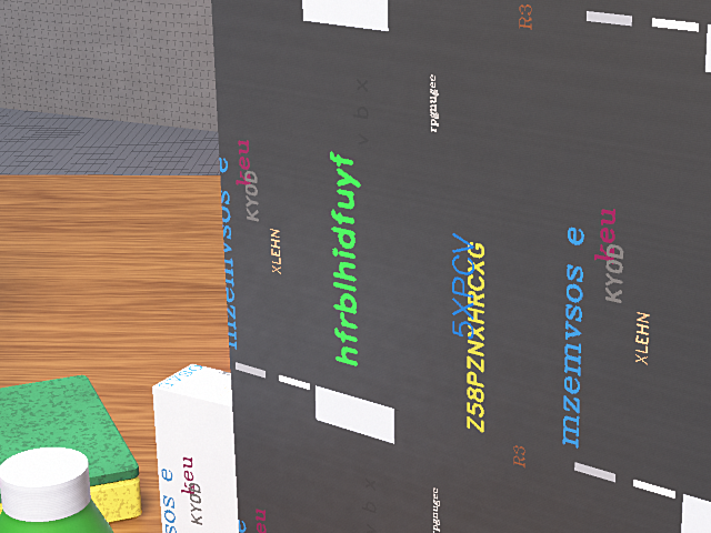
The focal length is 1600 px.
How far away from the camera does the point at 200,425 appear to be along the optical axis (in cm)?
66.6

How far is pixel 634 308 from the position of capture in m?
0.308

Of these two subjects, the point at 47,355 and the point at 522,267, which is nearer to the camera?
the point at 522,267

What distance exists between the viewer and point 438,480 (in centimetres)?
35.2

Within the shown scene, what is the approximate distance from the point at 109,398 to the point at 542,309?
544 millimetres

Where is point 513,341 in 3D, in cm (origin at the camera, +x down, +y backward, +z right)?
(1.5, -32.8, 3.3)

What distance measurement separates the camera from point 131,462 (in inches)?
27.78

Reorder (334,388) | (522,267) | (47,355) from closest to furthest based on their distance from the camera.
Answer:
(522,267), (334,388), (47,355)

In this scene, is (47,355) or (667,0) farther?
(47,355)

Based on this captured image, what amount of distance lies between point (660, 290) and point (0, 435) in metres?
0.490

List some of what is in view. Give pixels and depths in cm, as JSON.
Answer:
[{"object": "sponge", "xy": [30, 425], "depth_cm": 74.4}]

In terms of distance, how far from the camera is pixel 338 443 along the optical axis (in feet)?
1.207

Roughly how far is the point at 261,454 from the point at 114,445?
1.147 ft

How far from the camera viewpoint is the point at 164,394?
2.202ft

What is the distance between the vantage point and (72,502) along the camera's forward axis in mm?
540

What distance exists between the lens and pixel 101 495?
2.295 feet

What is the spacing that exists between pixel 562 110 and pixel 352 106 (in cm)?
5.1

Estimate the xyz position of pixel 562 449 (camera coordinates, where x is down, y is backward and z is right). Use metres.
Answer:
(0.038, -0.328, 0.043)
